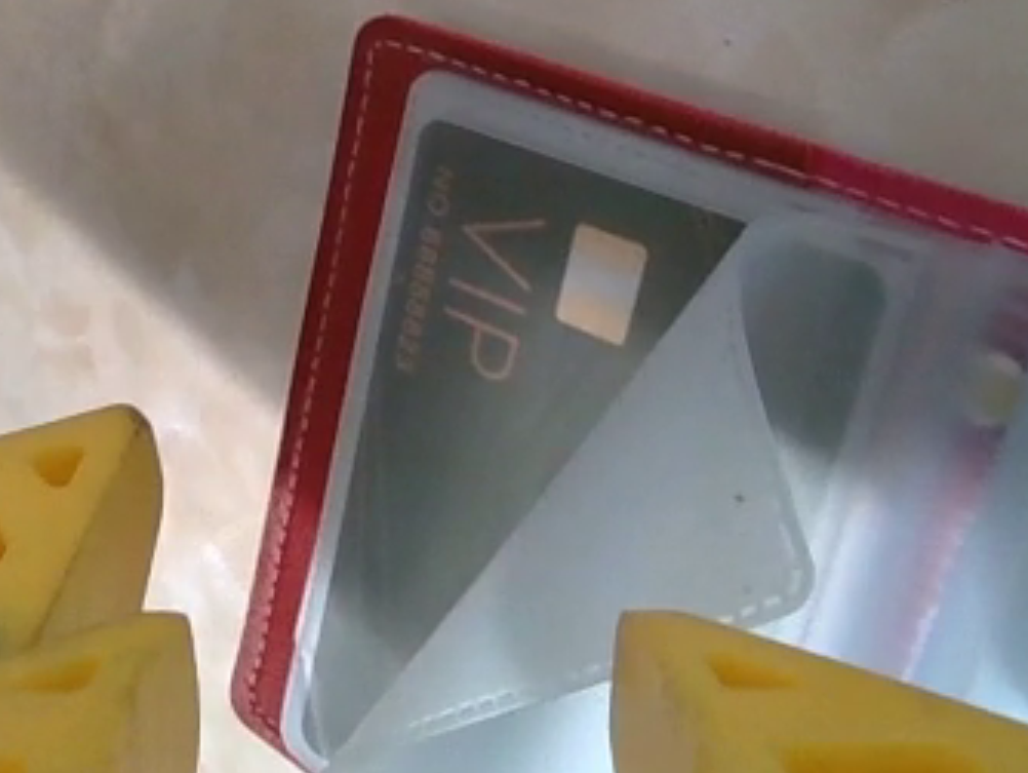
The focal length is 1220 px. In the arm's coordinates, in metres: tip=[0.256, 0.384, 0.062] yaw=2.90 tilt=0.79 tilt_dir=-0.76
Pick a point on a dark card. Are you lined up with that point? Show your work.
Dark card: pixel (543, 275)
Going straight down, the gripper lands at: (679, 523)
Offset right in the image ≈ -0.020 m
Offset up in the image ≈ 0.024 m
Image right, in the arm's axes = (cos(yaw), sin(yaw)) = (cos(2.90), sin(2.90)) = (-0.971, 0.239)
Image up, in the arm's axes = (-sin(yaw), cos(yaw)) = (-0.239, -0.971)
Move = offset right × image right + offset up × image up = -0.020 × (-0.971, 0.239) + 0.024 × (-0.239, -0.971) = (0.014, -0.028) m
New position = tip + move = (0.256, 0.384) + (0.014, -0.028) = (0.270, 0.356) m
Length of the move = √(0.014² + (-0.028)²) = 0.031 m
Lined up (within 0.02 m)? 0.031 ≥ 0.02, so no
